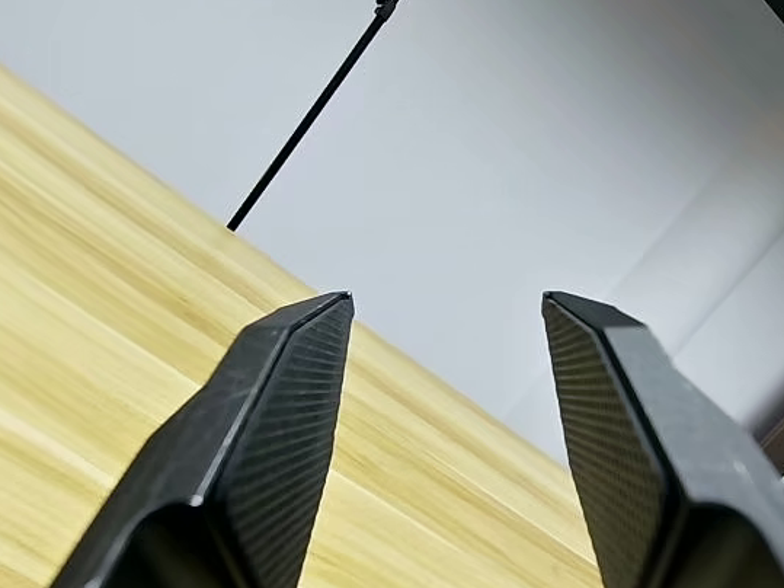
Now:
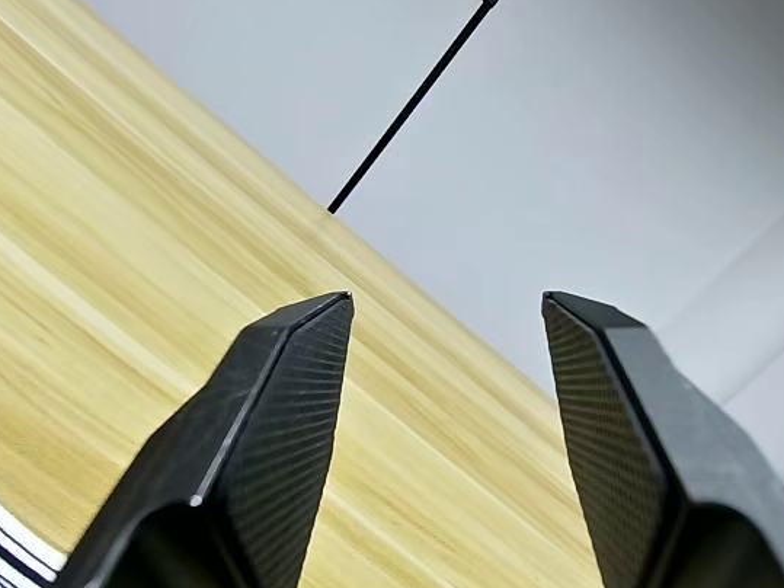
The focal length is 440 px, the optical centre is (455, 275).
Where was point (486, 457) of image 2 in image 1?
[393, 470]
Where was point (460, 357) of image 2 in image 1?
[372, 372]
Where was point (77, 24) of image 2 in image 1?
out of view
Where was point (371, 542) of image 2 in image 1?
hidden
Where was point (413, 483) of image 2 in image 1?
hidden
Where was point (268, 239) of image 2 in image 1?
[152, 266]
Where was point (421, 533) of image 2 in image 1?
hidden
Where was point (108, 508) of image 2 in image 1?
on the gripper
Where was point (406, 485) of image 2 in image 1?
hidden
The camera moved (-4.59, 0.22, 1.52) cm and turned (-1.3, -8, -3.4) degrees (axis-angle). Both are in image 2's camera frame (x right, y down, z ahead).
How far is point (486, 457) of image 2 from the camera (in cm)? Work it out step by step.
Same point in image 1: (393, 470)
Lens distortion: small
With the camera's turn undone = (393, 470) rotated by (1.3, 8, 3.4) degrees = (444, 454)
Shift in x = 444 - 486 = -42 px
Pixels from centre = 444 - 455 = -11 px
Depth = (focal length * move right - pixels from centre * move ahead) / shift = (440 * (-4.59) - (-11) * 1.52) / (-42) = (-2019.6 - (-16.72)) / (-42) = -2002.88 / (-42) = 47.7 cm
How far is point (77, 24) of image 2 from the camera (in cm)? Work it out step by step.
Same point in image 1: out of view, so can't triangulate
Estimated depth ~ 66.1 cm
